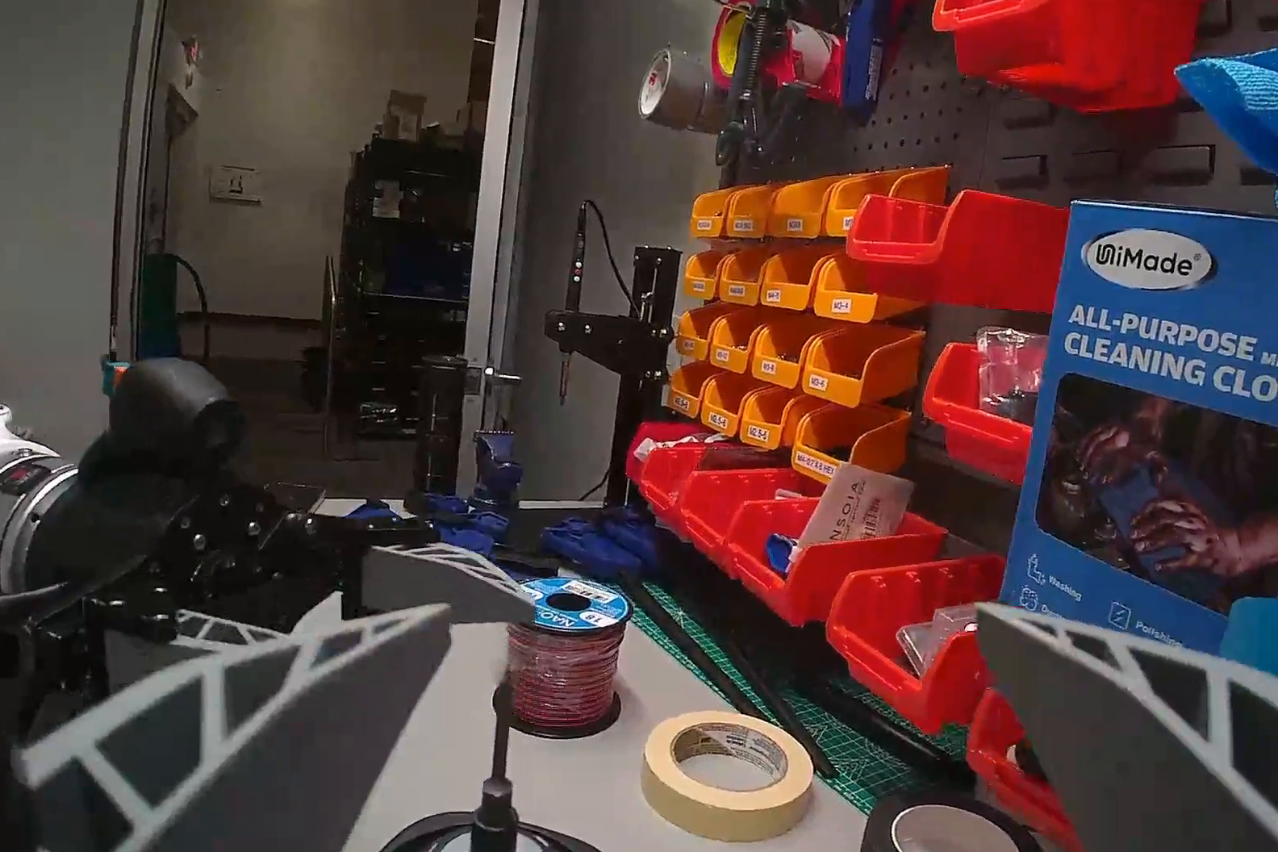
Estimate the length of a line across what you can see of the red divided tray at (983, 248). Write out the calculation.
Actual span ≈ 7.6 cm
Opposite edges: (945, 303), (965, 190)
Apparent span = √((965 − 945)² + (303 − 190)²) = 115 px
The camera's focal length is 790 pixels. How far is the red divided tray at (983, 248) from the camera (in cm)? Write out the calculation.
Distance = focal length × actual span ÷ apparent span = 790 × 7.6 ÷ 115 = 52.2 cm
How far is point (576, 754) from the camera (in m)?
0.54
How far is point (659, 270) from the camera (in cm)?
96.6
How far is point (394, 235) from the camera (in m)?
4.17
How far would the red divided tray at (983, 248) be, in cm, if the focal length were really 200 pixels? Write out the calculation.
Distance = focal length × actual span ÷ apparent span = 200 × 7.6 ÷ 115 = 13.2 cm
